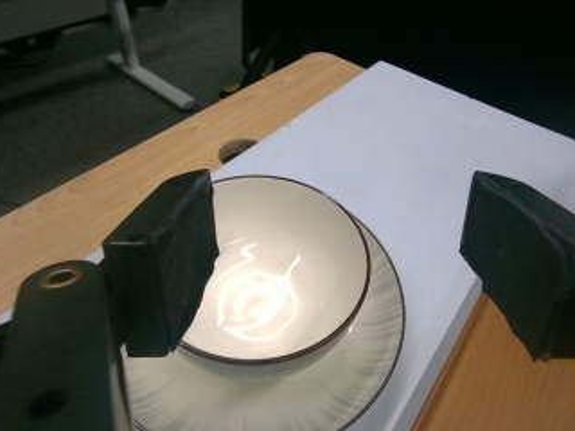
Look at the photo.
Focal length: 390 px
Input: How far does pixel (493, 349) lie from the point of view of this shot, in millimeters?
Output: 242
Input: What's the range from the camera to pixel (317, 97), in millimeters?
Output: 471
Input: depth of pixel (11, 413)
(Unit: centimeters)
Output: 4.8
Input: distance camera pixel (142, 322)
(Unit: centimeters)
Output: 7.8
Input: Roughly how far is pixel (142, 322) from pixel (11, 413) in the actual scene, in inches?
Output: 1.2
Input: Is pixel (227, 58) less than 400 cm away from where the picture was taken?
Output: yes
